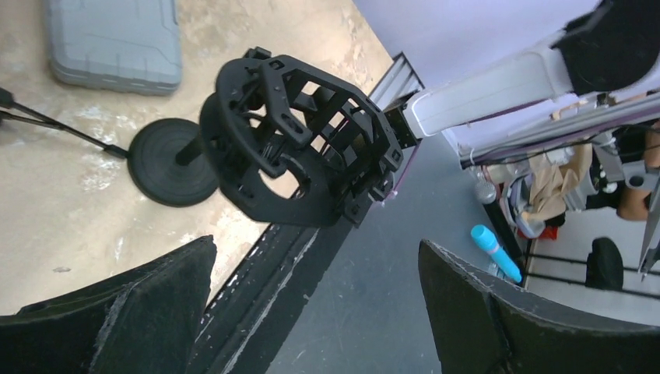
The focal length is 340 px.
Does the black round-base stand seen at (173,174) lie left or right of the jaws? left
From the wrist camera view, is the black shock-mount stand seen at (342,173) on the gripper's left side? no
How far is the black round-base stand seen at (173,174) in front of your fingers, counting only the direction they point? About 0.194 m.
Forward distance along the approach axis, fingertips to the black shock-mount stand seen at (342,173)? Close to 0.061 m.
